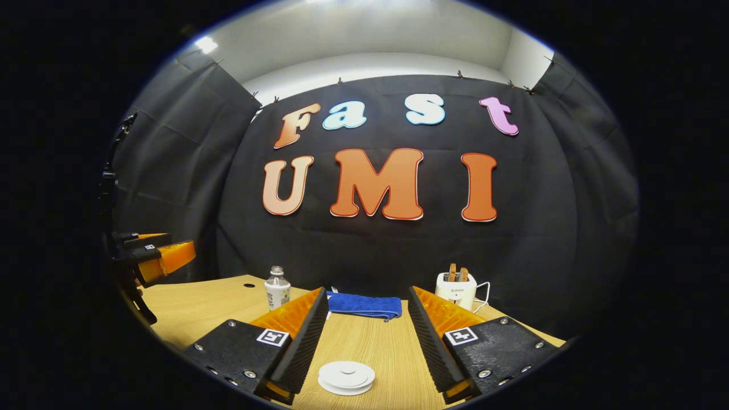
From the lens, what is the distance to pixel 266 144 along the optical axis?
2.823ft

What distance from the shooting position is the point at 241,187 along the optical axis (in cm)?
84.3

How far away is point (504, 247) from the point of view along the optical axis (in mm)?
521

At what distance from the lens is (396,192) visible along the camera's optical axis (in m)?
0.642

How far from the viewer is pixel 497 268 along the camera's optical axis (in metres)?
0.519

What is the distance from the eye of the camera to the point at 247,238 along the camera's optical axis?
777 mm

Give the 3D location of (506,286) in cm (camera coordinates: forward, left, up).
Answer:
(49.2, -55.3, -34.4)

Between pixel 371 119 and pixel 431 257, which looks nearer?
pixel 431 257

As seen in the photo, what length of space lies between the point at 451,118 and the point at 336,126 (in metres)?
0.538

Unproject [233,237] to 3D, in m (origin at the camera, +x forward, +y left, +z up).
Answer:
(0.800, 0.734, -0.171)

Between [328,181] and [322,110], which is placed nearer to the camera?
[328,181]

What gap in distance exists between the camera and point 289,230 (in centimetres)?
73.1

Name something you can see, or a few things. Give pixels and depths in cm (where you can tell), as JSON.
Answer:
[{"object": "folded blue cloth", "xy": [364, 304], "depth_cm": 53.8}, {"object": "bottle", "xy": [277, 289], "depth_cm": 35.5}, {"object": "white teacup", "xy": [346, 377]}]

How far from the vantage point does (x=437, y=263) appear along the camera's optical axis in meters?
0.589

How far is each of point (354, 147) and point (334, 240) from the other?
1.442 ft

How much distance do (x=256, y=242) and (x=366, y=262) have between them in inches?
21.94

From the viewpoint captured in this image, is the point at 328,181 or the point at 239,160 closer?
the point at 328,181

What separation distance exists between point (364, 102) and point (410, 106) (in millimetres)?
236
